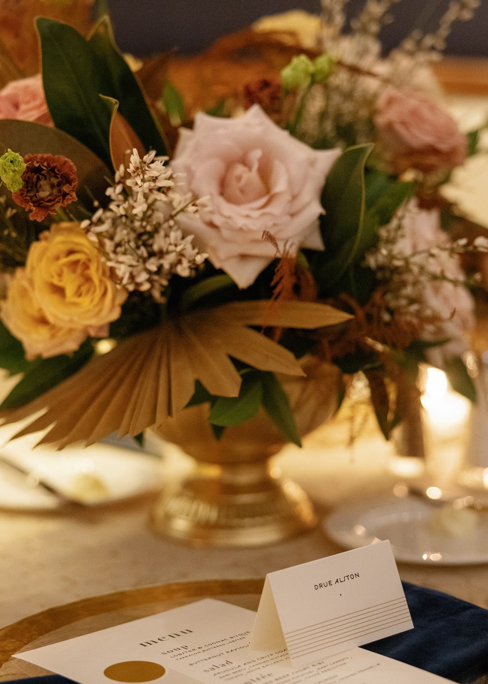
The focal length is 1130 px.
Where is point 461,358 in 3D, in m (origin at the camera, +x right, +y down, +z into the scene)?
(0.20, 0.02, 1.04)

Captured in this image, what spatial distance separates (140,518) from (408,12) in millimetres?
1847

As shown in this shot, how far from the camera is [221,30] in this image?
225 centimetres

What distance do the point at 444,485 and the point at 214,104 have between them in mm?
451

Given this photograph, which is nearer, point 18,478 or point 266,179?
point 266,179

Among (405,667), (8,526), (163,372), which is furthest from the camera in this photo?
(8,526)

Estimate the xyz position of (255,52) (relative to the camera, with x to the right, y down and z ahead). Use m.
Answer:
(0.01, -0.27, 1.07)

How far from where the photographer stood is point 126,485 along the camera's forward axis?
45.4 inches

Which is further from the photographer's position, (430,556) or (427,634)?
(430,556)

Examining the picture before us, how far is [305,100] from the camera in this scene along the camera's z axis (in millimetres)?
980

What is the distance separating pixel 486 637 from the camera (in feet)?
2.28

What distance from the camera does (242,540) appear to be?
1.01m

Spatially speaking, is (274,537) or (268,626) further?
(274,537)

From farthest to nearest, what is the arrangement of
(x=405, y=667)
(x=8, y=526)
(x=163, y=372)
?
1. (x=8, y=526)
2. (x=163, y=372)
3. (x=405, y=667)

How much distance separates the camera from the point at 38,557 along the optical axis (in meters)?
0.98

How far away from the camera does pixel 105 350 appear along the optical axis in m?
1.00

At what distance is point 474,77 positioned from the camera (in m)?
2.42

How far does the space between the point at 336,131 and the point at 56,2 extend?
288 millimetres

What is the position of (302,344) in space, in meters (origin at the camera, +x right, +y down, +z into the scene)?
(0.05, 0.00, 0.94)

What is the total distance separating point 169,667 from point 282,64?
1.94ft

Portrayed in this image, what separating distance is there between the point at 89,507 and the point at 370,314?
1.17 feet

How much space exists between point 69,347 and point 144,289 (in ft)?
0.27

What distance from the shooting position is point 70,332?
872mm
